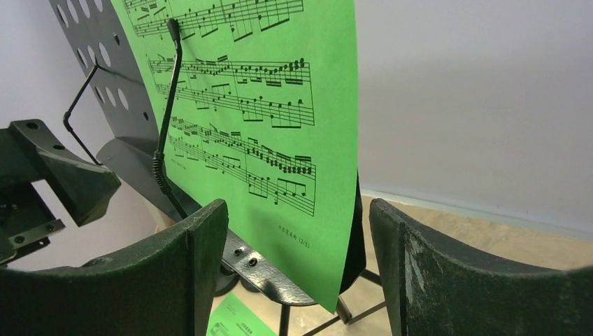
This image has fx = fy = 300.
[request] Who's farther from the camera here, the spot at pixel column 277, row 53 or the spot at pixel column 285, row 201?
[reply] The spot at pixel column 285, row 201
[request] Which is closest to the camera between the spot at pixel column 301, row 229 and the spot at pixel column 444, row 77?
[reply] The spot at pixel column 301, row 229
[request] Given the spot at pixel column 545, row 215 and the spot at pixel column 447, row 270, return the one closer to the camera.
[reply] The spot at pixel column 447, row 270
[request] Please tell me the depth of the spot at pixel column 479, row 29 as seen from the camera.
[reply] Roughly 17.1 inches
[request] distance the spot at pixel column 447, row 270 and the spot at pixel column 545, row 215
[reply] Roughly 25.7 inches
